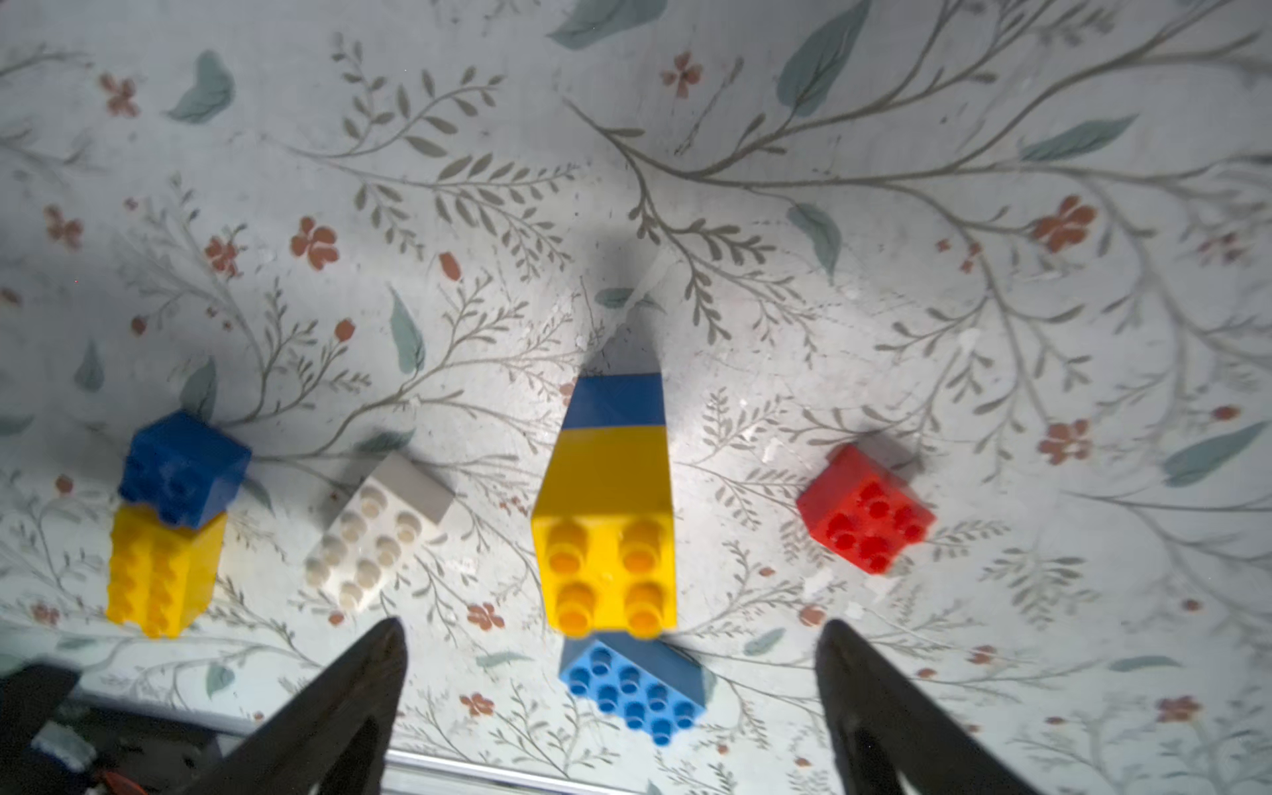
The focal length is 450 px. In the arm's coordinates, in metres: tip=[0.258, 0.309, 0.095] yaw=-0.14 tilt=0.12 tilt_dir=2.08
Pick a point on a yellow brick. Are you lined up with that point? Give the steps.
Yellow brick: pixel (603, 509)
Where the gripper would land: (622, 609)
Error right in the picture ~ -0.004 m
Error up in the picture ~ 0.023 m
Picture right, in the arm's axes = (cos(yaw), sin(yaw)) = (cos(-0.14), sin(-0.14)) = (0.990, -0.140)
Picture up, in the arm's axes = (-sin(yaw), cos(yaw)) = (0.140, 0.990)
Move = error right * picture right + error up * picture up = -0.004 * (0.990, -0.140) + 0.023 * (0.140, 0.990) = (-0.001, 0.023) m
Target = tip + move = (0.258, 0.309) + (-0.001, 0.023) = (0.257, 0.332) m
Length of the move = sqrt((-0.001)**2 + 0.023**2) = 0.023 m
Lined up (within 0.02 m)? 0.023 >= 0.02, so no
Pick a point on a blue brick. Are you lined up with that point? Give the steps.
Blue brick: pixel (187, 465)
Where the gripper would land: (622, 609)
Error right in the picture ~ -0.173 m
Error up in the picture ~ -0.007 m (as if seen from straight overhead; perspective puts the point's pixel above the landing spot)
Picture right, in the arm's axes = (cos(yaw), sin(yaw)) = (cos(-0.14), sin(-0.14)) = (0.990, -0.140)
Picture up, in the arm's axes = (-sin(yaw), cos(yaw)) = (0.140, 0.990)
Move = error right * picture right + error up * picture up = -0.173 * (0.990, -0.140) + (-0.007) * (0.140, 0.990) = (-0.172, 0.017) m
Target = tip + move = (0.258, 0.309) + (-0.172, 0.017) = (0.086, 0.326) m
Length of the move = sqrt((-0.172)**2 + 0.017**2) = 0.173 m
Lined up (within 0.02 m)? 0.173 >= 0.02, so no
